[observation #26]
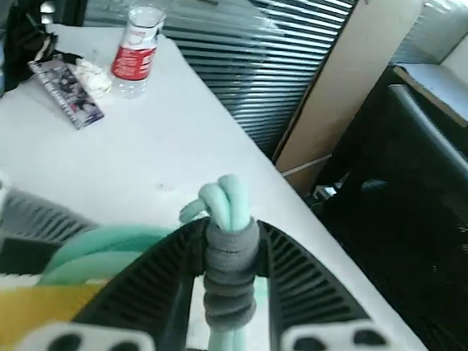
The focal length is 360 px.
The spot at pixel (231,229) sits 11.3 cm from the camera.
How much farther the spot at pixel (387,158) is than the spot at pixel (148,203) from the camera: 13.4 cm.
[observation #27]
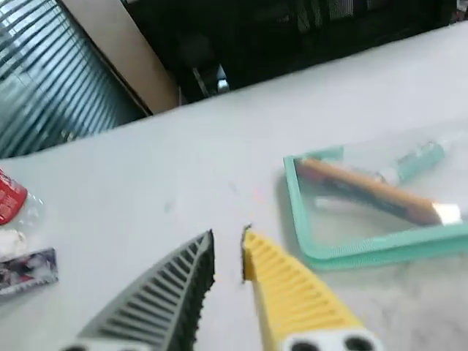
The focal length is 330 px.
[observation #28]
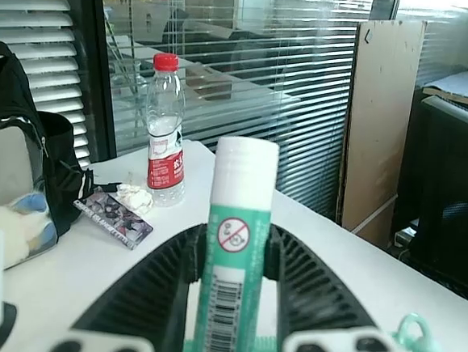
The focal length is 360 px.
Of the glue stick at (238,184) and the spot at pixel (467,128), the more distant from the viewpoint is the spot at pixel (467,128).
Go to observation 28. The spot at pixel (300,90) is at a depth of 103.7 cm.
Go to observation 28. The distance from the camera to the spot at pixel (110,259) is 45.6 cm.
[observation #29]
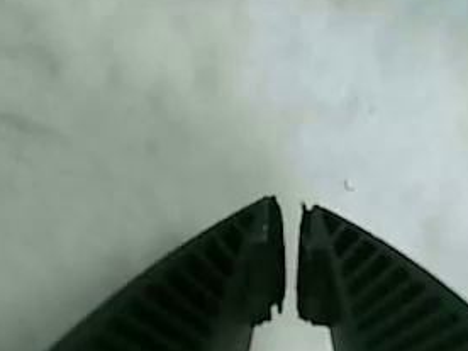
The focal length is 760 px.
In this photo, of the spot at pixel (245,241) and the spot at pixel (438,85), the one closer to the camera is the spot at pixel (245,241).
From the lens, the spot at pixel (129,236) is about 14.8 cm away.
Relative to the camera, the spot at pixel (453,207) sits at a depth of 14.5 cm.
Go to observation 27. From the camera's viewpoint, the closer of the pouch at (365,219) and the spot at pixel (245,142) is the pouch at (365,219).
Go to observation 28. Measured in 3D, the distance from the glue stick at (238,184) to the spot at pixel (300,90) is 96.2 cm.
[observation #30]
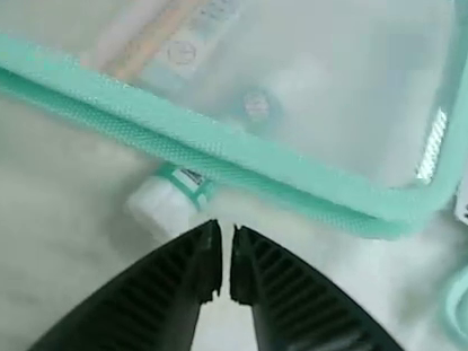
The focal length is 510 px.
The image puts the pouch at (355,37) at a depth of 21.7 cm.
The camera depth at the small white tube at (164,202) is 15.8 cm.
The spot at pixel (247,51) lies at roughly 20.6 cm from the camera.
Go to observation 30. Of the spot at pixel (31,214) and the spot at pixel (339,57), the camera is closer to the spot at pixel (31,214).
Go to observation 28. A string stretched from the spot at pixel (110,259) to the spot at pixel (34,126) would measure 17.6 cm.
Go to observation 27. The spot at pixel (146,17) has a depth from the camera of 131.5 cm.
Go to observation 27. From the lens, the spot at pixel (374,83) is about 41.9 cm away.
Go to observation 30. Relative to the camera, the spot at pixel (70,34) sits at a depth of 19.7 cm.
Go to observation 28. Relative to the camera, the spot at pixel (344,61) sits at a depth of 111.2 cm.
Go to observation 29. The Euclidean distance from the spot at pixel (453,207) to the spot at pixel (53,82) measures 7.9 cm.
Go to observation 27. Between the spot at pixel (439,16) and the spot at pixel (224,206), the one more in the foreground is the spot at pixel (224,206).
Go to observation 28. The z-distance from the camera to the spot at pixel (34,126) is 39.9 cm.
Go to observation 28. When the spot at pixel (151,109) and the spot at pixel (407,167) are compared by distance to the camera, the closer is the spot at pixel (151,109).
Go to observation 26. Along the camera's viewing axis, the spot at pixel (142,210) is 43.3 cm out.
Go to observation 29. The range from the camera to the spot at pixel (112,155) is 14.8 cm.
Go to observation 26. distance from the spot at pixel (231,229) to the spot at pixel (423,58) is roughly 169.1 cm
